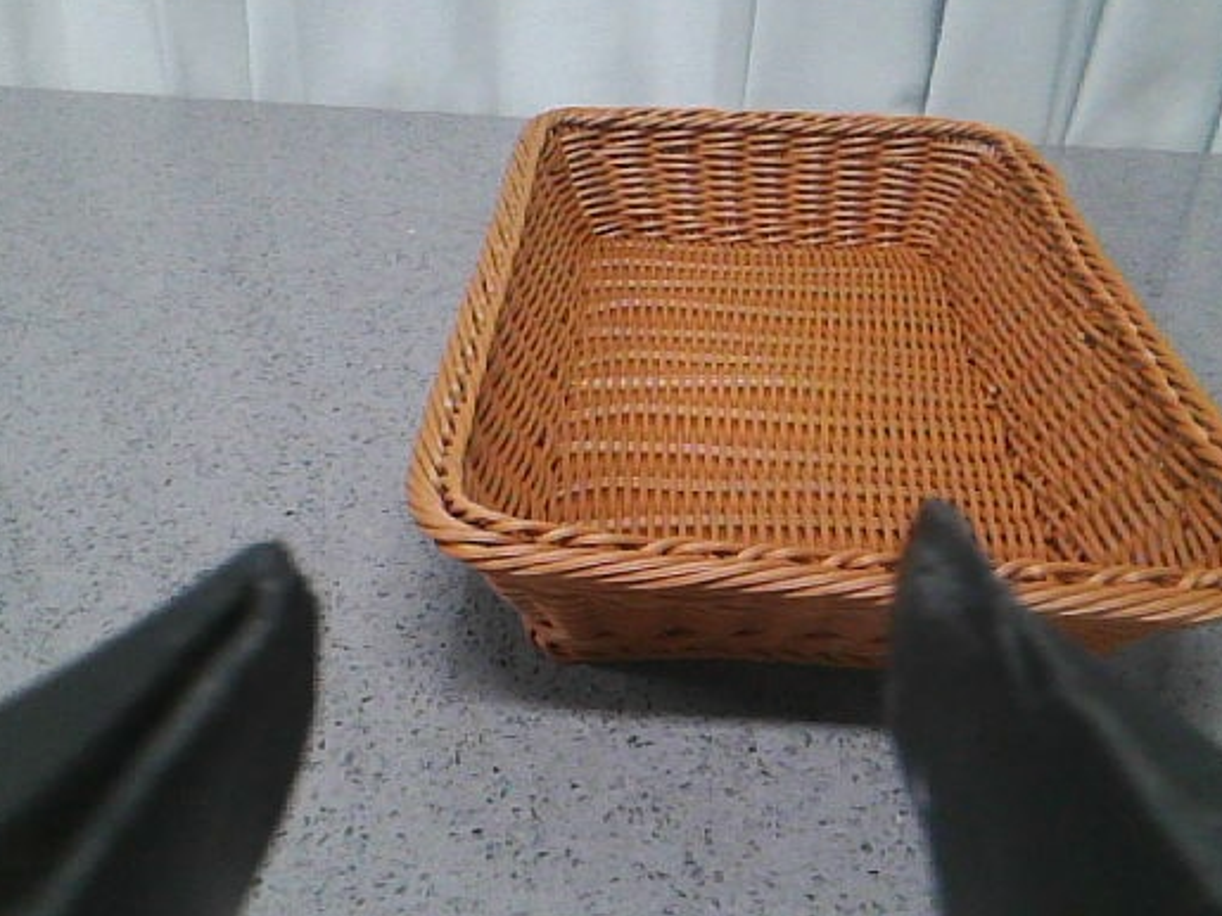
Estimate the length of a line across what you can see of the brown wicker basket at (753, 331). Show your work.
True size: about 24.4 cm
Opposite edges: (437, 380), (1203, 394)
Apparent size = sqrt((1203 - 437)^2 + (394 - 380)^2) = 766 px
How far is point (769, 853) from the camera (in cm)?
30.1
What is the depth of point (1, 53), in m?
0.75
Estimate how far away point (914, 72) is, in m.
0.73
